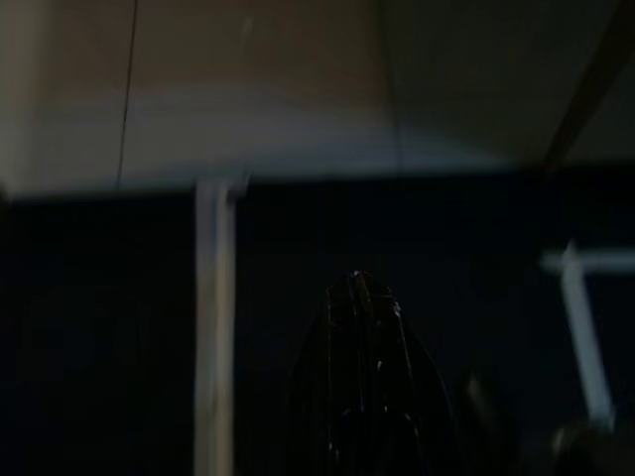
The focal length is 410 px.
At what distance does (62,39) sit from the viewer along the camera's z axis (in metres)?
0.89

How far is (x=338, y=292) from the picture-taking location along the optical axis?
95 millimetres

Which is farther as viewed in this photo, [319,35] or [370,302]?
[319,35]

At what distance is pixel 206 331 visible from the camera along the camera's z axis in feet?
2.21

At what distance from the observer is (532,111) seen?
2.683 feet

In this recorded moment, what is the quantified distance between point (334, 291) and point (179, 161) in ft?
2.53

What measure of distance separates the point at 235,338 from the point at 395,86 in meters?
0.58

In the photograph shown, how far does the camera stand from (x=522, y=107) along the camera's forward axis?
2.691 feet

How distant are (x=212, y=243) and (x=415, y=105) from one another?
0.48m

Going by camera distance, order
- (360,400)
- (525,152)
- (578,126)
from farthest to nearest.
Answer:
(525,152) → (578,126) → (360,400)

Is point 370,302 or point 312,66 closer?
point 370,302

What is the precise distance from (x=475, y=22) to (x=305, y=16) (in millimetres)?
370

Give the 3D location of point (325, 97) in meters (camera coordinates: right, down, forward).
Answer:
(0.011, -0.278, 0.829)

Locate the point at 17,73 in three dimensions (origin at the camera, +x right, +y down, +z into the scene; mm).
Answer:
(-646, -340, 864)

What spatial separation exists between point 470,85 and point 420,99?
0.364 ft

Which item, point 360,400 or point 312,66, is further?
point 312,66

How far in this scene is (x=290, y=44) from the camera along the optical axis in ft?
2.84

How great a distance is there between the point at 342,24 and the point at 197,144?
40.7 cm

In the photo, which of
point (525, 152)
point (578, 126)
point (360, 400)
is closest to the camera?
point (360, 400)

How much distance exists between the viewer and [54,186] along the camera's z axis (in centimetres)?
79.9

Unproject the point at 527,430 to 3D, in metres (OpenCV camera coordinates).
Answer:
(0.316, 0.302, 0.615)

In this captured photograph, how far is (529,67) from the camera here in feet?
2.76

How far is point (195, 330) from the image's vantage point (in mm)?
673
